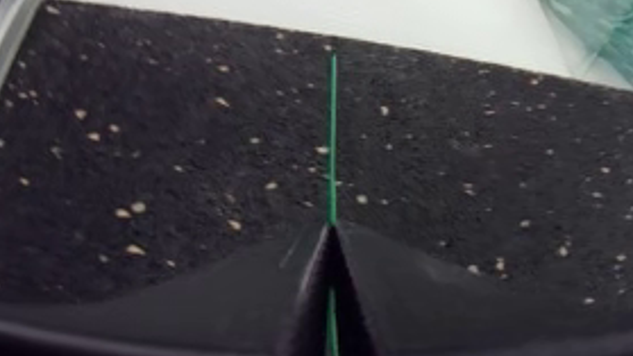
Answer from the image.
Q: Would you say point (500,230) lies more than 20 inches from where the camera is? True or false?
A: False
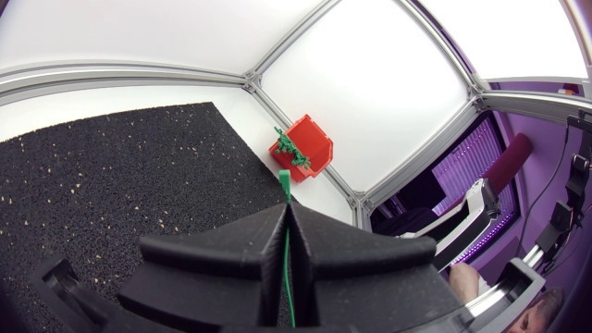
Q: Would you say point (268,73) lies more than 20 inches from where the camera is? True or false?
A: True
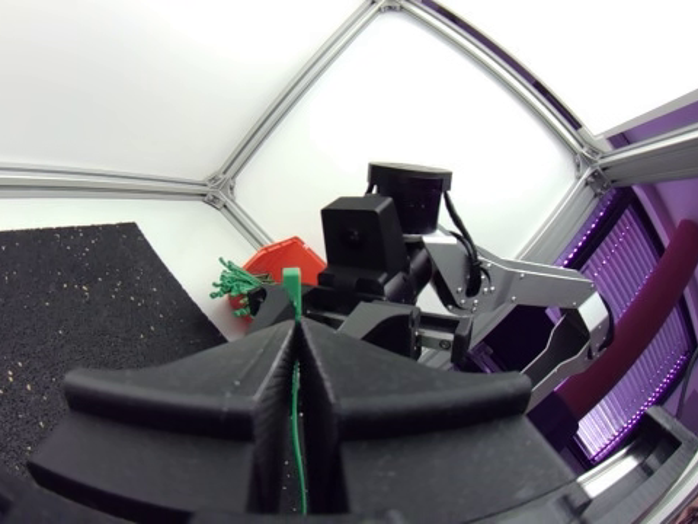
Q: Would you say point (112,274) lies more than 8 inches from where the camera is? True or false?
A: True
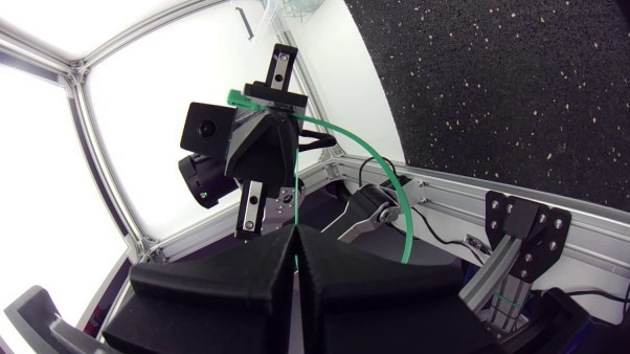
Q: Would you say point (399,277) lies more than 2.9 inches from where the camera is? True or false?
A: False
